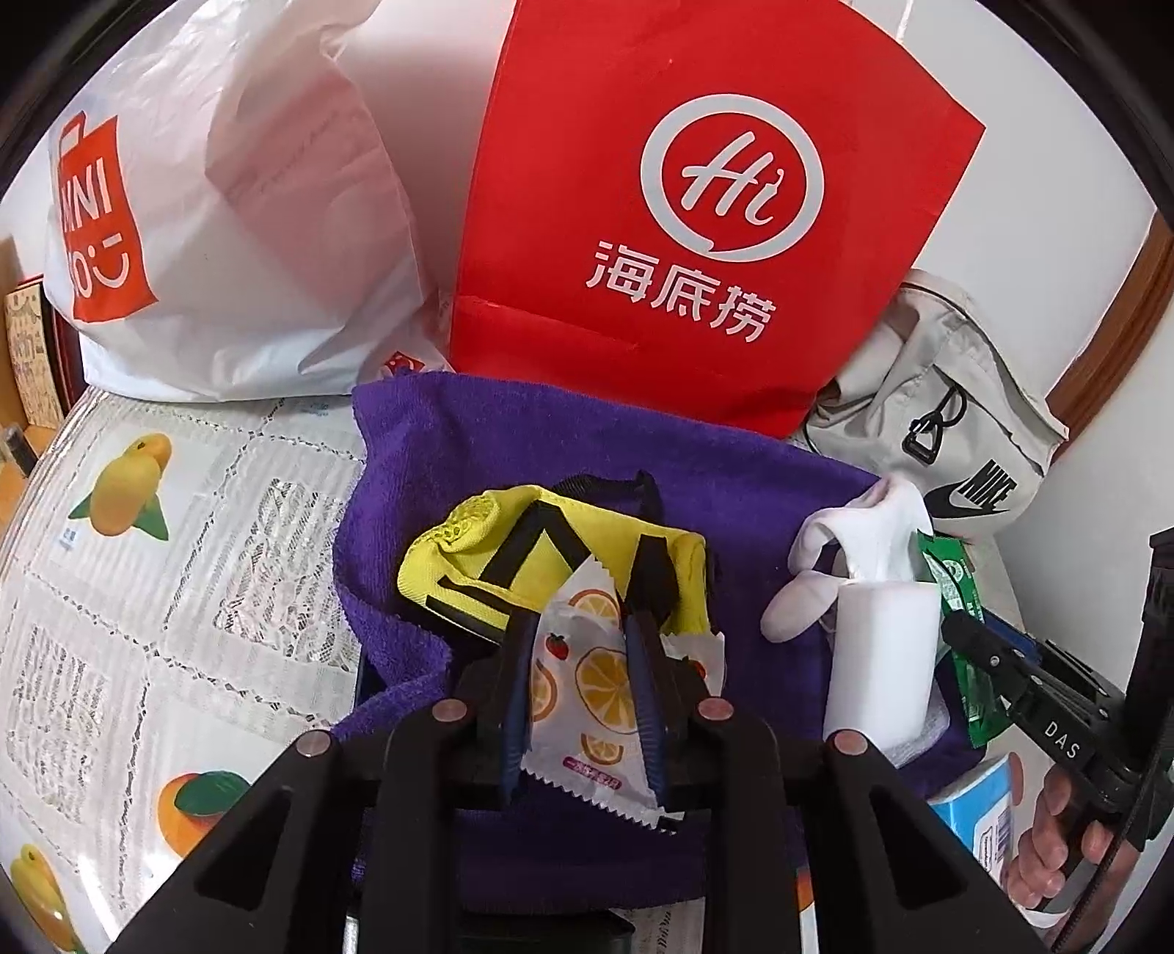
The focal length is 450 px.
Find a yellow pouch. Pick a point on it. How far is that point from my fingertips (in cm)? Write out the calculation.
Where the fingertips would meet: at (578, 627), depth ~ 13.1 cm
Yellow pouch: at (503, 551), depth ~ 15.5 cm
Forward = object depth - fingertip depth = 15.5 - 13.1 = 2.4 cm
Right of the fingertips ~ -2.6 cm
Down from the fingertips ~ -2.0 cm
Straight-line distance = sqrt(forward**2 + right**2 + down**2) = sqrt(2.4**2 + (-2.6)**2 + (-2.0)**2) = 4.1 cm
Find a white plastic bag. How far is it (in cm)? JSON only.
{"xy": [234, 243], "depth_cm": 10.5}
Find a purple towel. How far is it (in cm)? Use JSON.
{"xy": [446, 439], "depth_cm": 18.6}
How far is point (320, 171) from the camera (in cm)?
11.6
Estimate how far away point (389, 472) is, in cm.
16.1
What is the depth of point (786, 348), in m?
0.22
